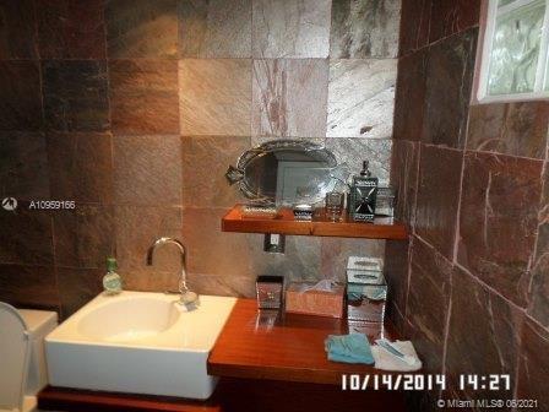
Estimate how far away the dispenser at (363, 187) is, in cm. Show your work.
Opposite edges: (366, 160), (360, 221)
Physical size: about 22.3 cm
Apparent size = sqrt((366 - 360)^2 + (221 - 160)^2) = 61 px
Focal length: about 400 px
Distance = focal length * physical size / apparent size = 400 * 22.3 / 61 = 146.2 cm
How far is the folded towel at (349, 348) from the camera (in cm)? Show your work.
Opposite edges: (324, 349), (371, 349)
Physical size: about 16.5 cm
Apparent size = 371 - 324 = 47 px
Distance = focal length * physical size / apparent size = 400 * 16.5 / 47 = 140.4 cm
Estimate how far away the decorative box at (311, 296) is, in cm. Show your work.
Opposite edges: (284, 294), (344, 300)
Physical size: about 24.6 cm
Apparent size = sqrt((344 - 284)^2 + (300 - 294)^2) = 60 px
Distance = focal length * physical size / apparent size = 400 * 24.6 / 60 = 164.0 cm
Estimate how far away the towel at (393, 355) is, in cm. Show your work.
Opposite edges: (371, 353), (419, 358)
Physical size: about 16.4 cm
Apparent size = sqrt((419 - 371)^2 + (358 - 353)^2) = 48 px
Distance = focal length * physical size / apparent size = 400 * 16.4 / 48 = 136.7 cm
